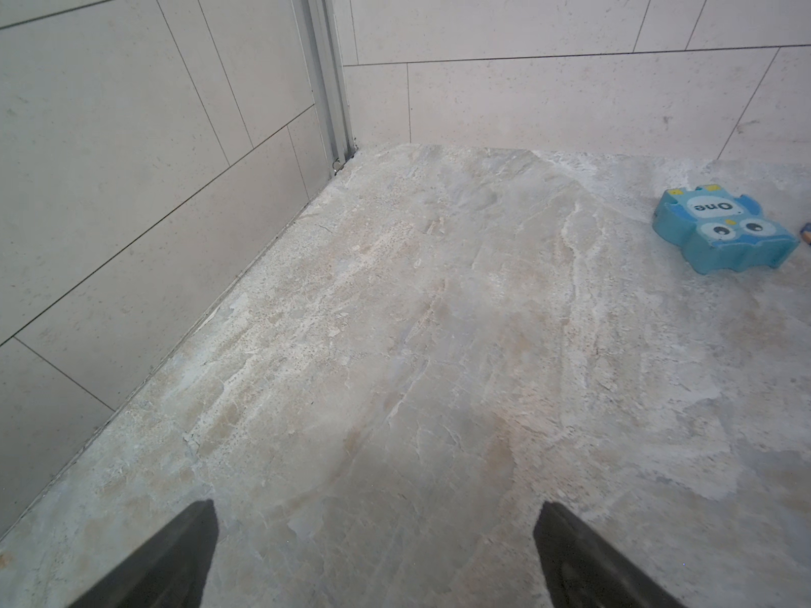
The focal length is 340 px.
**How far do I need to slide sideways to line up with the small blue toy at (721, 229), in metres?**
0.220 right

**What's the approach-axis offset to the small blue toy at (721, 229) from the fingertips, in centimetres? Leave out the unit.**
15.6

